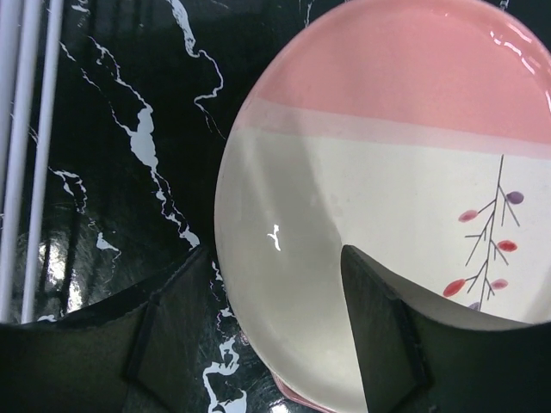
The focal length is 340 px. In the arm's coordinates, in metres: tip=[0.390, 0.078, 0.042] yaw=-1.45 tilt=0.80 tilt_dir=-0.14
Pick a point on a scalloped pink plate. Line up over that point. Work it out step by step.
Scalloped pink plate: pixel (391, 137)
Going straight down, the gripper lands at: (273, 253)
Offset right in the image ≈ 0.060 m
Offset up in the image ≈ 0.052 m
Image right, in the arm's axes = (cos(yaw), sin(yaw)) = (cos(-1.45), sin(-1.45)) = (0.121, -0.993)
Image up, in the arm's axes = (-sin(yaw), cos(yaw)) = (0.993, 0.121)
Move = offset right × image right + offset up × image up = 0.060 × (0.121, -0.993) + 0.052 × (0.993, 0.121) = (0.059, -0.053) m
Target = tip + move = (0.390, 0.078) + (0.059, -0.053) = (0.449, 0.025) m
Distance to move = √(0.059² + (-0.053)²) = 0.079 m
Lined up before the move (within 0.02 m)? 0.079 ≥ 0.02, so no
